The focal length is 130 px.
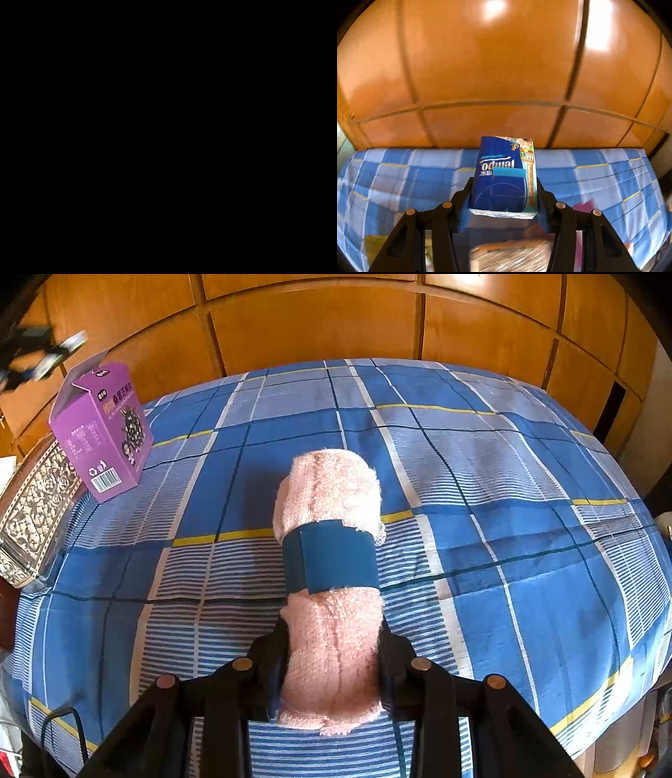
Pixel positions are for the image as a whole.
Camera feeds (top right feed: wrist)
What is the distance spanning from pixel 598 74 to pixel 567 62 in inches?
3.90

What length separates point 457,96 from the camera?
0.875 ft

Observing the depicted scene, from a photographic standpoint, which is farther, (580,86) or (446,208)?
(580,86)

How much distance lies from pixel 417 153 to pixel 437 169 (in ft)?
0.374

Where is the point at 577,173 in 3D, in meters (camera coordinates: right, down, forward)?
(0.228, 0.083, 0.345)

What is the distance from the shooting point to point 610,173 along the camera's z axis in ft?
1.117

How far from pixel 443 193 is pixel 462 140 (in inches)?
6.53

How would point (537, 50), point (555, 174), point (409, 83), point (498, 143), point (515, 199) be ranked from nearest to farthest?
point (515, 199), point (498, 143), point (537, 50), point (409, 83), point (555, 174)

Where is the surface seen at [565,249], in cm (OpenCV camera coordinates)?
(2.9, 4.9, 4.1)

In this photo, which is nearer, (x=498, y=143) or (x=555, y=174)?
(x=498, y=143)

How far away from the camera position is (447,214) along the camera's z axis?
66mm

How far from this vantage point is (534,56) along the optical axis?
8.08 inches

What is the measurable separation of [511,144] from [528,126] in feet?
0.784

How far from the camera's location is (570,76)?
0.234 metres

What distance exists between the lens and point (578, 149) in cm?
41.5

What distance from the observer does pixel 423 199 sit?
0.269m

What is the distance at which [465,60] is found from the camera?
8.07 inches
